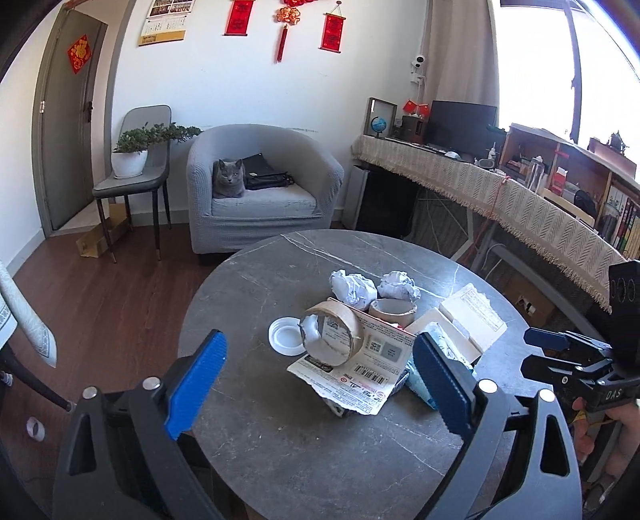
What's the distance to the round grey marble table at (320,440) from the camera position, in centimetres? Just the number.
14.6
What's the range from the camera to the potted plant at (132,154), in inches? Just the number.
34.6
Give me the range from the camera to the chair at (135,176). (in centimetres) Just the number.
98.5
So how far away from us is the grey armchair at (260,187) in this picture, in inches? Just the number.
45.6
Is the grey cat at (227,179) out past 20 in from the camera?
Yes.
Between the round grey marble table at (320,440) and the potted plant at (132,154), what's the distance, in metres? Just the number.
1.370
